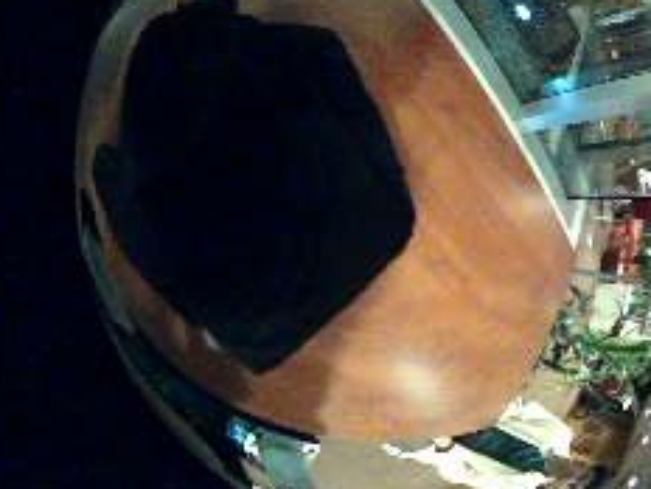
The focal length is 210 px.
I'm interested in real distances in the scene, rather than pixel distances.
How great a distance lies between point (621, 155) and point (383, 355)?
110.7 centimetres

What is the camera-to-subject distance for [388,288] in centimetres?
26.6

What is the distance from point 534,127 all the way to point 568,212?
2.239ft

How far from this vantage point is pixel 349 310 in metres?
0.266

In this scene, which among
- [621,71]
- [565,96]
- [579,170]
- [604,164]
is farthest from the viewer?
[579,170]

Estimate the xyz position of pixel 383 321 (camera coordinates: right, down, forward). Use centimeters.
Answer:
(6.4, 10.0, 27.6)

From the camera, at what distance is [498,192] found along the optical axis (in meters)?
0.256

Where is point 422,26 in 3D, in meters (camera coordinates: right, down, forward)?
(0.090, -0.296, 0.174)

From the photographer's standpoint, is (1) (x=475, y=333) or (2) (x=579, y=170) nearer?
(1) (x=475, y=333)

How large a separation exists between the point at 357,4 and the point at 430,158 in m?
0.231

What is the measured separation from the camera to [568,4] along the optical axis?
0.089 ft

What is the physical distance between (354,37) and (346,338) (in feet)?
1.171

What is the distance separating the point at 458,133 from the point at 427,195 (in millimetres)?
106

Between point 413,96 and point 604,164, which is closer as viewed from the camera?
point 413,96

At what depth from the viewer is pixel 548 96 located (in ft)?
1.001

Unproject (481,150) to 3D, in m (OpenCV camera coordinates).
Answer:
(0.222, -0.135, 0.233)

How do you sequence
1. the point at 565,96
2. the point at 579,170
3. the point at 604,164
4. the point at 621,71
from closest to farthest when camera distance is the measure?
the point at 621,71 → the point at 565,96 → the point at 604,164 → the point at 579,170

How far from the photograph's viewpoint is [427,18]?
0.169 meters

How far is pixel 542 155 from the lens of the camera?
0.519 meters

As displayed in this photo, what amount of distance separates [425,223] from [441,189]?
5.2 centimetres

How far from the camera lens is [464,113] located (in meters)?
0.216

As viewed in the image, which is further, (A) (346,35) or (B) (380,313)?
(B) (380,313)

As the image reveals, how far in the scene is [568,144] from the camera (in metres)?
0.378
